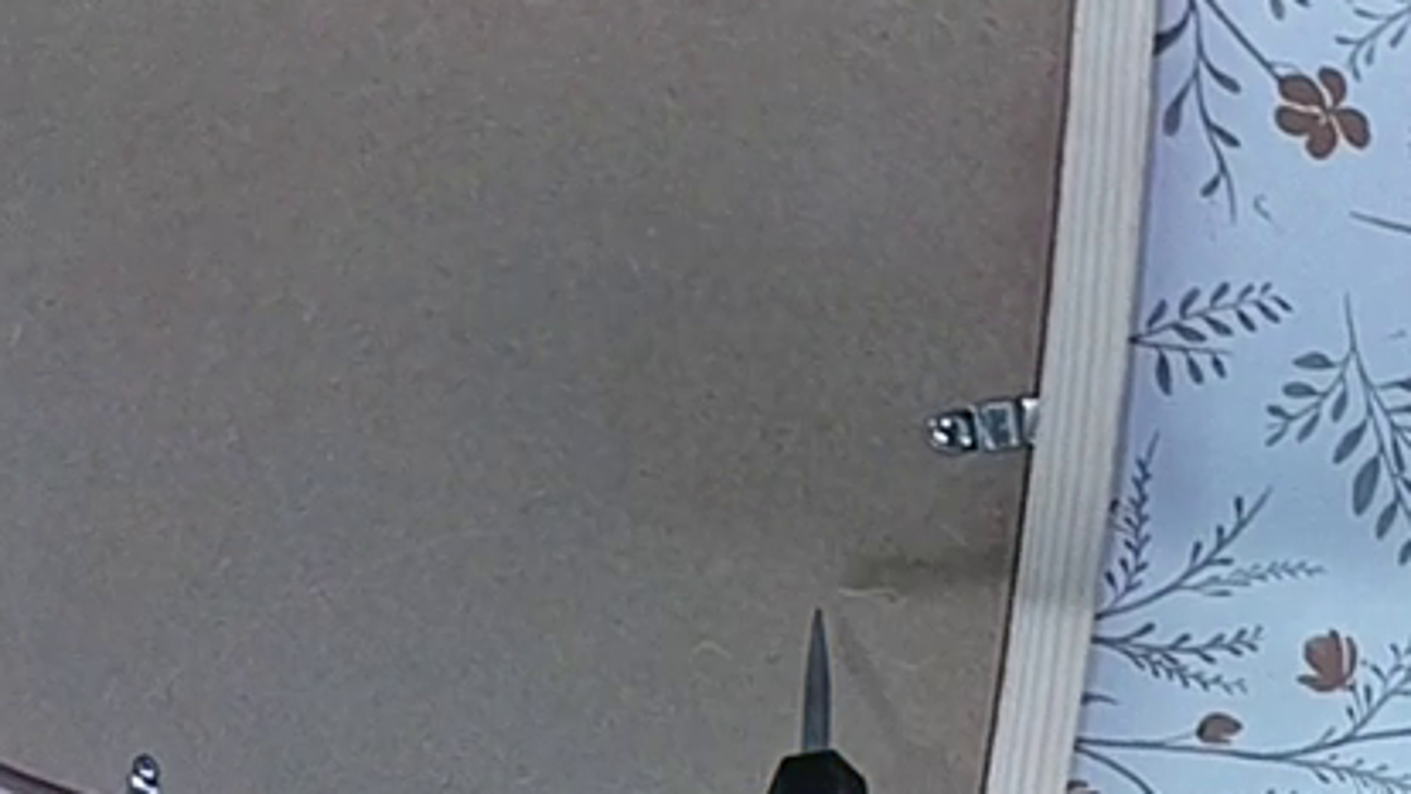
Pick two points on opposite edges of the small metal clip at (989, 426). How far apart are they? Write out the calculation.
Physical span ≈ 1.9 cm
Opposite edges: (928, 433), (1036, 421)
Span in pixels = √((1036 - 928)² + (433 - 421)²) = 109 px
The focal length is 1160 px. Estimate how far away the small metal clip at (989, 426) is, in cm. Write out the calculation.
Depth = focal length × physical span / span in pixels = 1160 × 1.9 / 109 = 20.2 cm
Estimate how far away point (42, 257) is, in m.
0.240
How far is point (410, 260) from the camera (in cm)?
21.9
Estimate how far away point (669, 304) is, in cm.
21.0
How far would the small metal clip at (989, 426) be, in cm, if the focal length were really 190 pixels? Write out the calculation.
Depth = focal length × physical span / span in pixels = 190 × 1.9 / 109 = 3.3 cm
